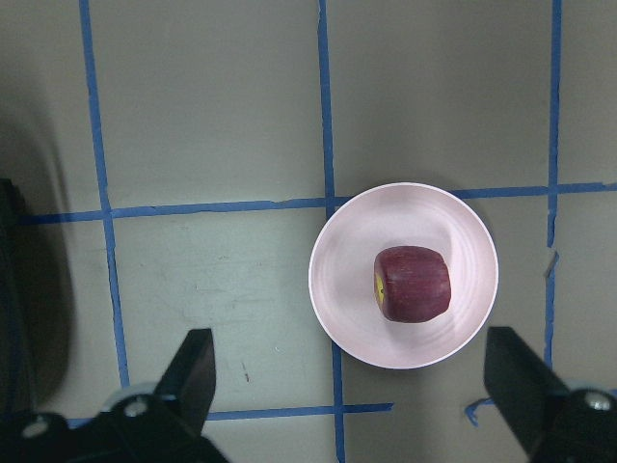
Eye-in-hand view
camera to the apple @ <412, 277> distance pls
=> 0.413 m, roughly.
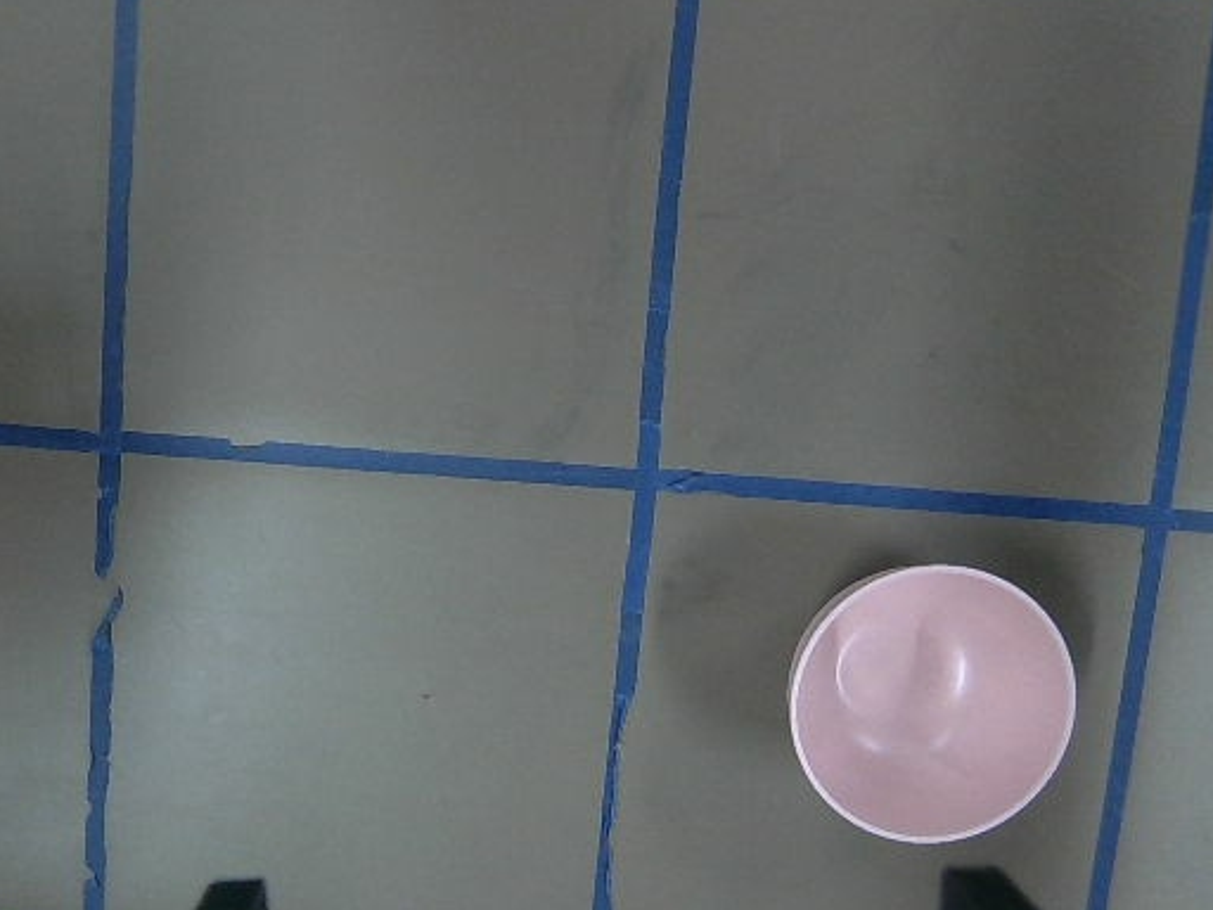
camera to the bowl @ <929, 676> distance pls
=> 0.509 m, roughly.
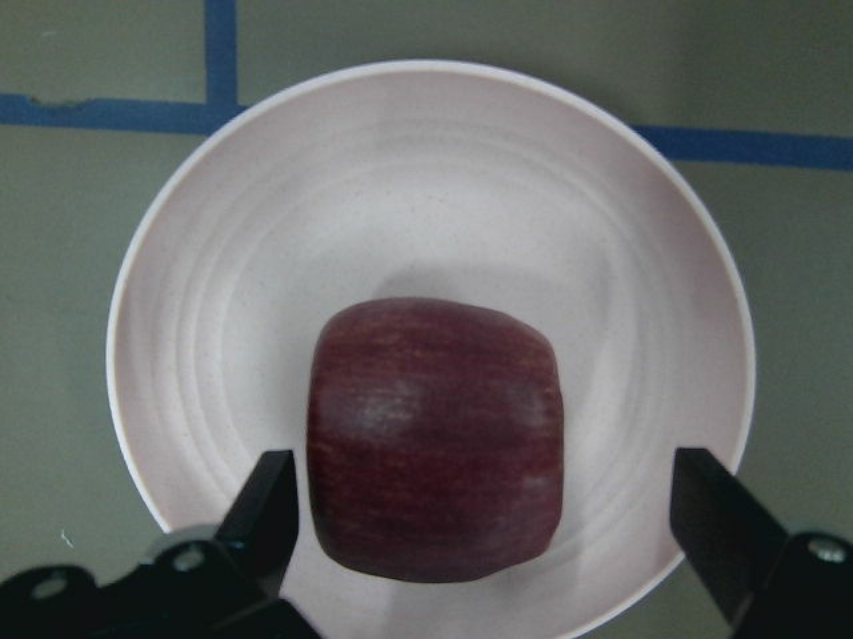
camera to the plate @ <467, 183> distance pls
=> 0.195 m, roughly.
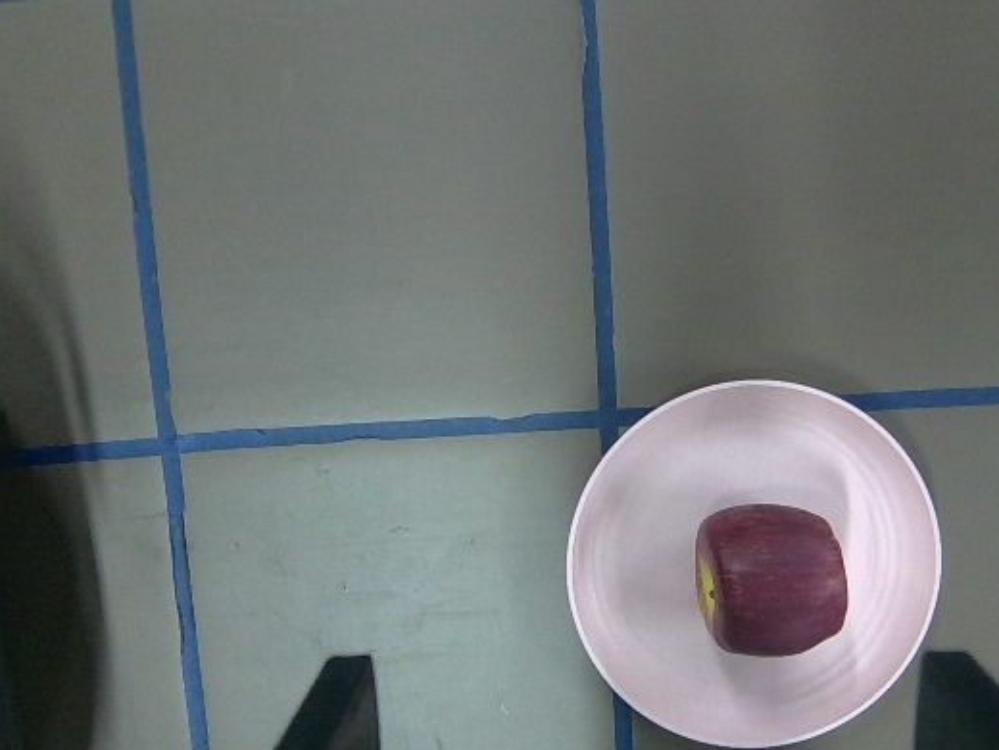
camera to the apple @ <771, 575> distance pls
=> 0.417 m, roughly.
